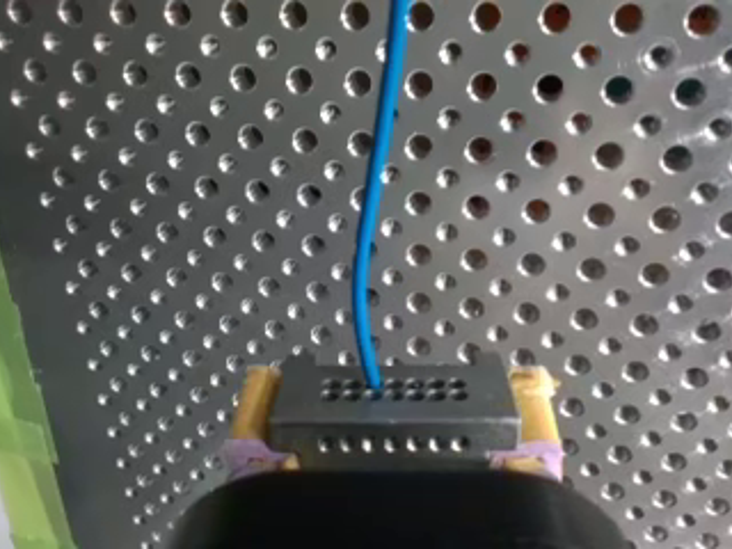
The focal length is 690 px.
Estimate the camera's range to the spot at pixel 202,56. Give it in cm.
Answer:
23.5 cm
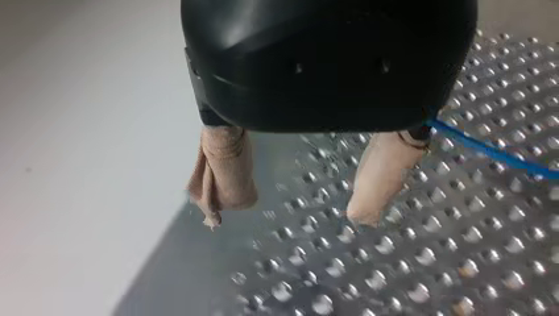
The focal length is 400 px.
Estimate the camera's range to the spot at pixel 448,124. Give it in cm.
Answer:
25.7 cm
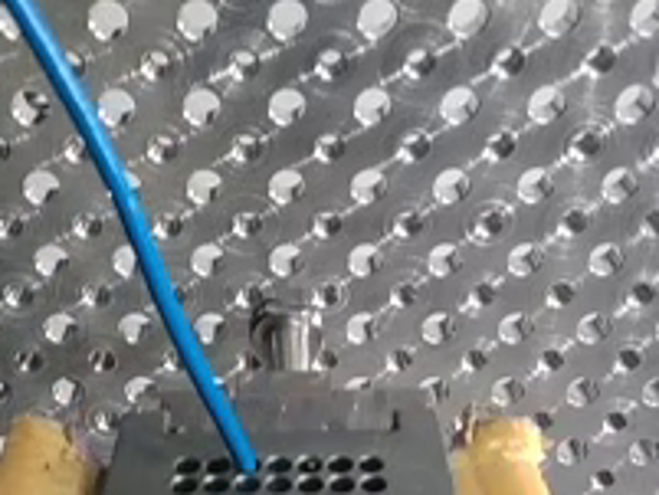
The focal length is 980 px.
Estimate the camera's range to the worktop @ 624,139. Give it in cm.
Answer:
24.5 cm
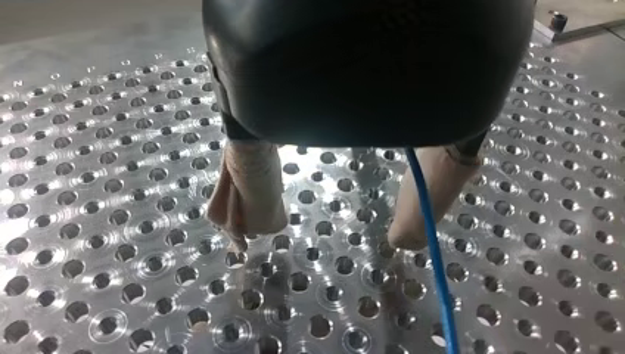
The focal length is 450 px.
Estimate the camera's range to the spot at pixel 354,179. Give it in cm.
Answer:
21.5 cm
